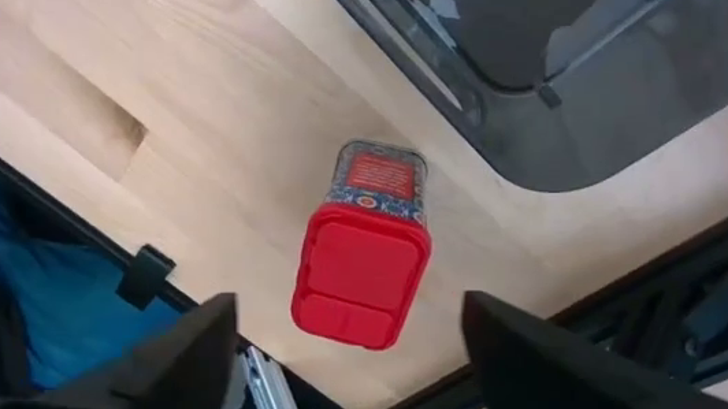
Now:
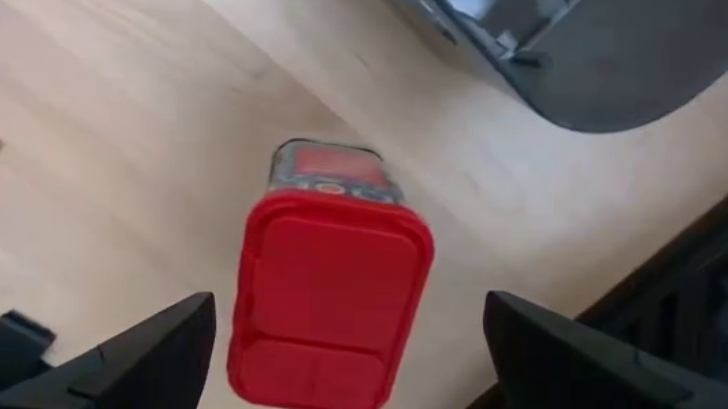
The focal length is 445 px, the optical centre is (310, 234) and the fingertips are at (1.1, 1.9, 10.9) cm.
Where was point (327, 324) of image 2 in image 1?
[356, 290]
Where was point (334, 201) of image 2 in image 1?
[366, 216]
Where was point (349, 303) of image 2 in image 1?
[371, 279]
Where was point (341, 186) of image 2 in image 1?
[375, 200]
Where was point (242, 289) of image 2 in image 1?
[303, 261]
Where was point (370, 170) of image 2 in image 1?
[405, 179]
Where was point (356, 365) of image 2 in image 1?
[374, 318]
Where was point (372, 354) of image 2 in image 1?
[386, 312]
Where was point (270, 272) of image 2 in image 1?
[321, 255]
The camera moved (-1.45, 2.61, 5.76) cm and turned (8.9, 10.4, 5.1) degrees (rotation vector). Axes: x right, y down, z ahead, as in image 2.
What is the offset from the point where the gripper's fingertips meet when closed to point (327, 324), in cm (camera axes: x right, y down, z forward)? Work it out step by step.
Match in image 1: (356, 290)
Lens distortion: small
With the camera's turn undone = (356, 290) rotated by (-8.9, -10.4, -5.1) degrees = (283, 361)
Parallax in x = 283 - 327 = -44 px
Pixels from centre = 283 - 310 = -27 px
Depth = (focal length · move right - pixels from centre · move ahead) / parallax = (445 · (-1.45) - (-27) · 5.76) / (-44) = (-645.25 - (-155.52)) / (-44) = -489.73 / (-44) = 11.1 cm
Right of the camera = (x - centre x) · depth / focal length = (327 - 310) · 11.1 / 445 = 0.4 cm
Down from the camera = (y - centre y) · depth / focal length = (324 - 234) · 11.1 / 445 = 2.2 cm
From the fingertips = (right, down, depth) - fingertips = (0.4, 2.2, 11.1) - (1.1, 1.9, 10.9) = (-0.7, 0.3, 0.2) cm
If I closed now, would that point be between the fingertips? yes
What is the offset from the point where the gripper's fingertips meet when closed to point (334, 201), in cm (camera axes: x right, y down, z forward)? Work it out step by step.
Match in image 1: (366, 216)
Lens distortion: small
With the camera's turn undone = (366, 216) rotated by (-8.9, -10.4, -5.1) degrees = (286, 284)
Parallax in y = 284 - 201 = 83 px
Pixels from centre = 284 - 234 = 50 px
Depth = (focal length · move down - pixels from centre · move ahead) / parallax = (445 · 2.61 - 50 · 5.76) / 83 = (1161.45 - 288) / 83 = 873.45 / 83 = 10.5 cm
Right of the camera = (x - centre x) · depth / focal length = (334 - 310) · 10.5 / 445 = 0.6 cm
Down from the camera = (y - centre y) · depth / focal length = (201 - 234) · 10.5 / 445 = -0.8 cm
From the fingertips = (right, down, depth) - fingertips = (0.6, -0.8, 10.5) - (1.1, 1.9, 10.9) = (-0.5, -2.7, -0.4) cm
If I closed now, would that point be between the fingertips? no
